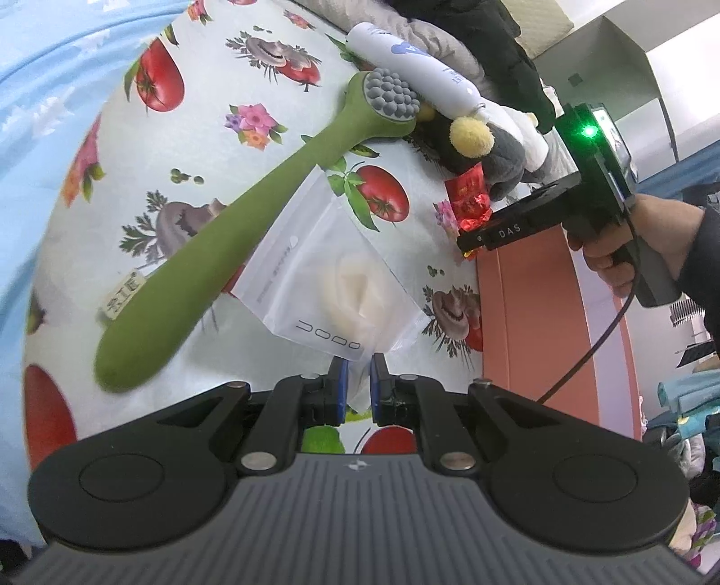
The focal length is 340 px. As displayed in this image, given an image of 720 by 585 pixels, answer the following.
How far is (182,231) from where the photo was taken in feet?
0.651

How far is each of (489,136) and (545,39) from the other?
1902 mm

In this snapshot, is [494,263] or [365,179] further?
[494,263]

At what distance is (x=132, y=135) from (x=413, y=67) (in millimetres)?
341

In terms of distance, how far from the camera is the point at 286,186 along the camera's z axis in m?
0.239

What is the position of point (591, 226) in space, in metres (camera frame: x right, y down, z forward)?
(0.184, -0.045, 0.219)

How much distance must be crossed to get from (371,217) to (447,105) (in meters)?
0.191

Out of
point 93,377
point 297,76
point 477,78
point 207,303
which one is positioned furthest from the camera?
point 477,78

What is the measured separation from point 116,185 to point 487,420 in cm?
22.4

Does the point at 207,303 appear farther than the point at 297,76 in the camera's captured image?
No

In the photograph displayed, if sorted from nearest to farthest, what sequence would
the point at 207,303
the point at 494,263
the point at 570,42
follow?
the point at 207,303 < the point at 494,263 < the point at 570,42

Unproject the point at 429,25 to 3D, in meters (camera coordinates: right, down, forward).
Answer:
(0.128, -0.471, 0.473)

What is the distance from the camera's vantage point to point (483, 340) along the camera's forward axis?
0.348 meters

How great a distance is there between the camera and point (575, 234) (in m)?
0.245

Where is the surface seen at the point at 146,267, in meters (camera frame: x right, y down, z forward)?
(-0.129, -0.010, 0.174)

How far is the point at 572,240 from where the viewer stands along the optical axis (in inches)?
10.26

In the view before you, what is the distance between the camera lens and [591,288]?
47.9 centimetres

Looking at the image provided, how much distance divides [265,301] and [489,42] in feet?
2.092

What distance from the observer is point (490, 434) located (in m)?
0.072

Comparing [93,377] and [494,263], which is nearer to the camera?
[93,377]

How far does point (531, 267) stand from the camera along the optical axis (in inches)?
13.14

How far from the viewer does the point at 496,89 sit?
53.9 cm

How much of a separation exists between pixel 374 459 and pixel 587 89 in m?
2.528
